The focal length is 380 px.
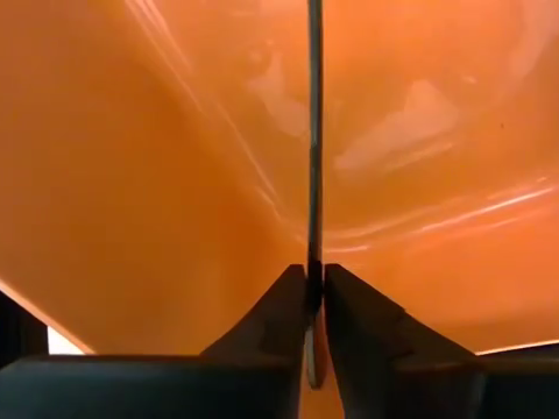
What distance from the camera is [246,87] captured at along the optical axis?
0.124m

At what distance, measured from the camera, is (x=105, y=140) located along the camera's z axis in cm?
10.1

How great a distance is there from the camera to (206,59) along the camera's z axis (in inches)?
4.72

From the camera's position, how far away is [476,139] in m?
0.124

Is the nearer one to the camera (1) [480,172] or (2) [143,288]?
(2) [143,288]

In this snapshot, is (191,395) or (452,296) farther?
(452,296)

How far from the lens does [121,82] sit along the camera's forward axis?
0.109m

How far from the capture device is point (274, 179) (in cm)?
14.5

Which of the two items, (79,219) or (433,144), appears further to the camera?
(433,144)

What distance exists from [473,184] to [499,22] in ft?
0.175

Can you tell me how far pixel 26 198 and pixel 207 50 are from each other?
0.069 m

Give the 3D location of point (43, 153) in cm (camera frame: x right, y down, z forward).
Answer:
(-5.4, -1.3, 8.5)

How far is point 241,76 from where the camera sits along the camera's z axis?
0.400 feet

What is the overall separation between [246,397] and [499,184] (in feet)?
0.425

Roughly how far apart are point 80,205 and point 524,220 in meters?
0.144

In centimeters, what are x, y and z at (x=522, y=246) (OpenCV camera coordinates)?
(8.6, 1.3, 13.3)

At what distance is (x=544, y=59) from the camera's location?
10.7cm

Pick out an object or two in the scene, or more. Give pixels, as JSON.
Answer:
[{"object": "thin dark utensil", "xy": [313, 139]}]
